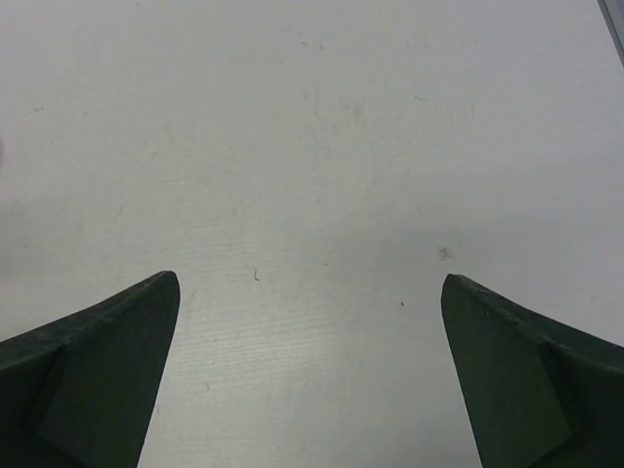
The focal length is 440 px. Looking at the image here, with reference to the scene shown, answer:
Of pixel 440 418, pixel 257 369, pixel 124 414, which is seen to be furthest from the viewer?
pixel 257 369

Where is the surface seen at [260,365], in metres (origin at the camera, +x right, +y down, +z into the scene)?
(-0.036, 0.094, 0.317)

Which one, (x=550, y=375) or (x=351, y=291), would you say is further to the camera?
(x=351, y=291)

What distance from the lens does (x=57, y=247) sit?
0.362 meters

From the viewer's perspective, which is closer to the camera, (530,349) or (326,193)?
(530,349)

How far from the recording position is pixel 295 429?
301mm

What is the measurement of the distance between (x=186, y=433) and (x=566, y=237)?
309mm

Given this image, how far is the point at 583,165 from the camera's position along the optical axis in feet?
1.126

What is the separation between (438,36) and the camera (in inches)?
15.56

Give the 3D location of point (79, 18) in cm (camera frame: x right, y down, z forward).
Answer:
(-23.5, -21.8, 44.1)

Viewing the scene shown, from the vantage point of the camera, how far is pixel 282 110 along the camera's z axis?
0.385m

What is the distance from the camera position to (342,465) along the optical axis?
29.2 centimetres

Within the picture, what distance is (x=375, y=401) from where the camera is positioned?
303mm

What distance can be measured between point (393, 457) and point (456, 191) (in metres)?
0.198

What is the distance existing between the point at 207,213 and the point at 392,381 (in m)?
0.191

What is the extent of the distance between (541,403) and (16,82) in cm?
50.4

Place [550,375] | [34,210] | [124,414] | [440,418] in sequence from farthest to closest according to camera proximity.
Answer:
[34,210]
[440,418]
[124,414]
[550,375]

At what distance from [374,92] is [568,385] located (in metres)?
0.341

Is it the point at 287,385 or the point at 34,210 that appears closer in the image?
the point at 287,385

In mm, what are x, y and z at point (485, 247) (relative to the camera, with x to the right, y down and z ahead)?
(130, 10, 330)

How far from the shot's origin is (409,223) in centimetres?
34.1

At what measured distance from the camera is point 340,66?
15.51 inches

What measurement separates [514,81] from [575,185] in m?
0.105
